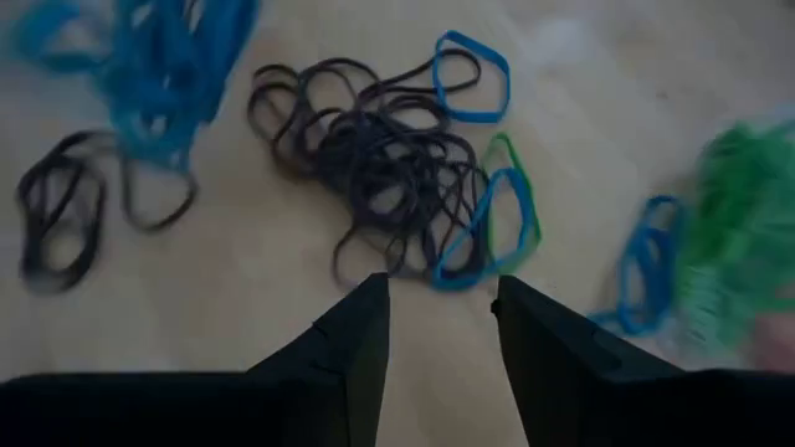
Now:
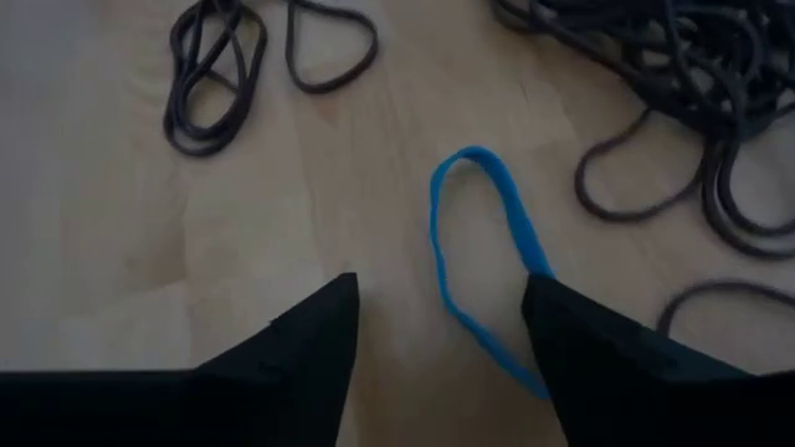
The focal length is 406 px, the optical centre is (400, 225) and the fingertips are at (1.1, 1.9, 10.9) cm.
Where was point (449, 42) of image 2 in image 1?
[246, 184]
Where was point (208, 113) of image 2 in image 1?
[60, 256]
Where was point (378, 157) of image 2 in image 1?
[200, 272]
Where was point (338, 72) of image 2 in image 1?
[166, 213]
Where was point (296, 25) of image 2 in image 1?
[130, 177]
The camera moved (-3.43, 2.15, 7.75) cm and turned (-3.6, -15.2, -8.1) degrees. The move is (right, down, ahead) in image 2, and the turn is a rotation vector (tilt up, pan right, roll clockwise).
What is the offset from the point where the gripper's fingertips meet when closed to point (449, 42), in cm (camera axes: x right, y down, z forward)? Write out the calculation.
Match in image 1: (246, 184)
Lens distortion: small
Corrected for the turn = (246, 184) rotated by (3.6, 15.2, 8.1) degrees = (368, 148)
Disparity in y = 148 - 42 = 106 px
Pixels from centre = 148 - 225 = -77 px
Depth = (focal length · move down - pixels from centre · move ahead) / disparity = (406 · 2.15 - (-77) · 7.75) / 106 = (872.9 - (-596.75)) / 106 = 1469.65 / 106 = 13.9 cm
Right of the camera = (x - centre x) · depth / focal length = (449 - 400) · 13.9 / 406 = 1.7 cm
Down from the camera = (y - centre y) · depth / focal length = (42 - 225) · 13.9 / 406 = -6.3 cm
From the fingertips = (right, down, depth) - fingertips = (1.7, -6.3, 13.9) - (1.1, 1.9, 10.9) = (0.6, -8.2, 3.0) cm
Is that point where the fingertips would close? no
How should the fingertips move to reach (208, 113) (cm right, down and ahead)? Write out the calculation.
Match in image 1: (60, 256)
Lens distortion: small
Corrected for the turn = (60, 256) rotated by (3.6, 15.2, 8.1) degrees = (213, 194)
Disparity in y = 194 - 113 = 81 px
Pixels from centre = 194 - 225 = -31 px
Depth = (focal length · move down - pixels from centre · move ahead) / disparity = (406 · 2.15 - (-31) · 7.75) / 81 = (872.9 - (-240.25)) / 81 = 1113.15 / 81 = 13.7 cm
Right of the camera = (x - centre x) · depth / focal length = (208 - 400) · 13.7 / 406 = -6.5 cm
Down from the camera = (y - centre y) · depth / focal length = (113 - 225) · 13.7 / 406 = -3.8 cm
From the fingertips = (right, down, depth) - fingertips = (-6.5, -3.8, 13.7) - (1.1, 1.9, 10.9) = (-7.6, -5.7, 2.8) cm
Is that point where the fingertips would close? no
